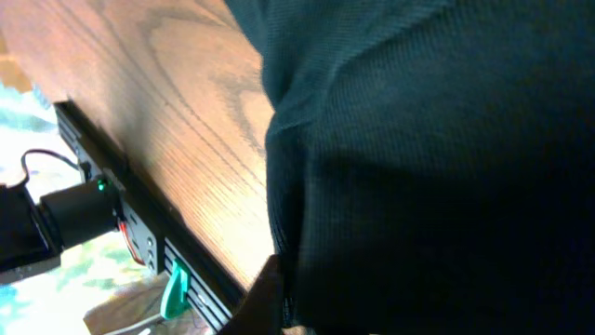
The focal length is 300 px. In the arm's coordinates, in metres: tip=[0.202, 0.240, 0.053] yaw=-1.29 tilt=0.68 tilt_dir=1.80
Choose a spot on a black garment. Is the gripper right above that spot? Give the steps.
Black garment: at (430, 136)
Spot straight below the gripper: (344, 232)
Offset right in the picture: about 0.020 m
Offset up in the picture: about 0.038 m
Picture right, in the arm's axes = (cos(yaw), sin(yaw)) = (cos(-1.29), sin(-1.29)) = (0.277, -0.961)
Picture up, in the arm's axes = (-sin(yaw), cos(yaw)) = (0.961, 0.277)
Move = offset right * picture right + offset up * picture up = 0.020 * (0.277, -0.961) + 0.038 * (0.961, 0.277) = (0.042, -0.009) m
Goal = tip + move = (0.202, 0.240) + (0.042, -0.009) = (0.244, 0.231) m
Distance to move = sqrt(0.042^2 + (-0.009)^2) = 0.043 m
Lined up (within 0.02 m)? 0.043 >= 0.02, so no
